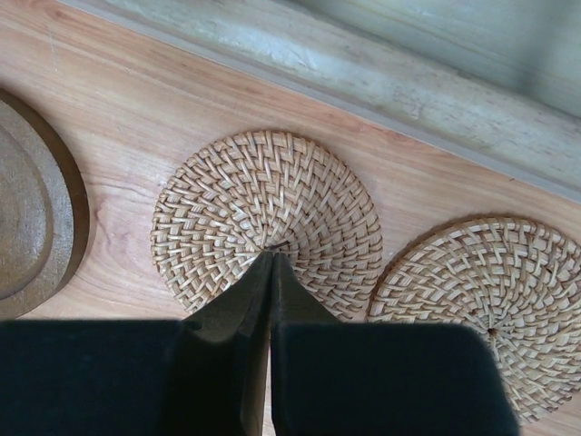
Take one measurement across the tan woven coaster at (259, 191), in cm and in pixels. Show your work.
Physical size: about 9.6 cm
Edge pixels: (153, 218), (379, 228)
Size in the image = sqrt((379 - 153)^2 + (228 - 218)^2) = 226 px
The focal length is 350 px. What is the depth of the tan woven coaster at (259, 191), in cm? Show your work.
Distance from the camera = focal length * physical size / size in the image = 350 * 9.6 / 226 = 14.9 cm
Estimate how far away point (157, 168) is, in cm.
15.1
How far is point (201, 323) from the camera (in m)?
0.08
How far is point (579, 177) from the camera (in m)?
0.09
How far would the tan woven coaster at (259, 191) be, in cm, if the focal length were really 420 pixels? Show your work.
Distance from the camera = focal length * physical size / size in the image = 420 * 9.6 / 226 = 17.8 cm
